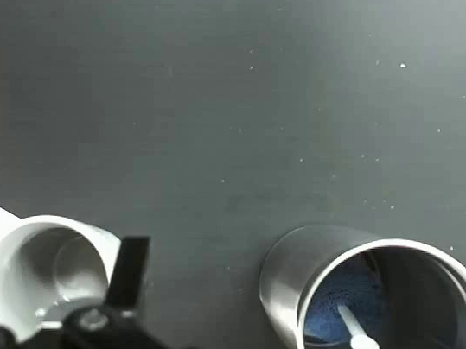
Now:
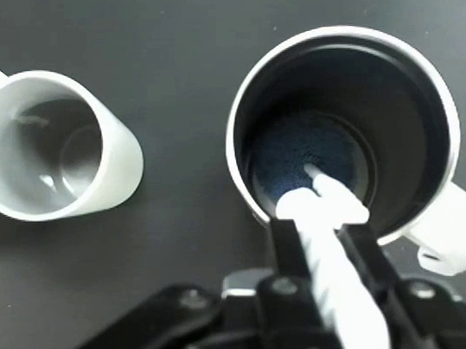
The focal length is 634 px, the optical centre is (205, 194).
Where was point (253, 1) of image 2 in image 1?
[218, 107]
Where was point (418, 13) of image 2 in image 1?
[366, 107]
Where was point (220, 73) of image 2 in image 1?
[195, 176]
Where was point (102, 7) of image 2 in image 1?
[78, 123]
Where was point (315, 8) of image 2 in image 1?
[275, 109]
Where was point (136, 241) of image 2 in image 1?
hidden
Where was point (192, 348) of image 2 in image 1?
on the gripper
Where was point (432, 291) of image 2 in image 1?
on the gripper
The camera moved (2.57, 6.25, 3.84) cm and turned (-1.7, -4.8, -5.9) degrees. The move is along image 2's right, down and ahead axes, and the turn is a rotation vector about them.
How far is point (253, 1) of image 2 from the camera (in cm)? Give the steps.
In image 1: (218, 107)
Lens distortion: small
Corrected for the turn = (218, 107) rotated by (1.7, 4.8, 5.9) degrees = (281, 92)
Parallax in y = 92 - 1 = 91 px
Pixels from centre = 92 - 194 = -102 px
Depth = (focal length * move down - pixels from centre * move ahead) / parallax = (634 * 6.25 - (-102) * 3.84) / 91 = (3962.5 - (-391.68)) / 91 = 4354.18 / 91 = 47.8 cm
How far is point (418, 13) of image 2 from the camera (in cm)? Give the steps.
In image 1: (366, 107)
Lens distortion: small
Corrected for the turn = (366, 107) rotated by (1.7, 4.8, 5.9) degrees = (434, 106)
Parallax in y = 106 - 13 = 93 px
Pixels from centre = 106 - 194 = -88 px
Depth = (focal length * move down - pixels from centre * move ahead) / parallax = (634 * 6.25 - (-88) * 3.84) / 93 = (3962.5 - (-337.92)) / 93 = 4300.42 / 93 = 46.2 cm
